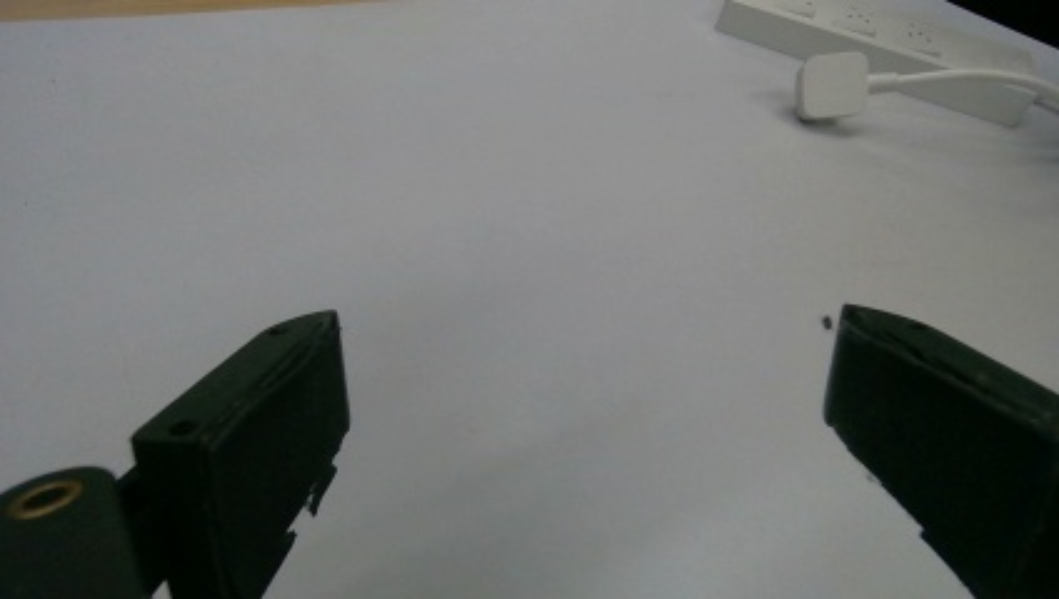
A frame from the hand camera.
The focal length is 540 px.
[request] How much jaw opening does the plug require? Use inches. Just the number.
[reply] 1.5
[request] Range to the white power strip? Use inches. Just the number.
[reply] 15.2
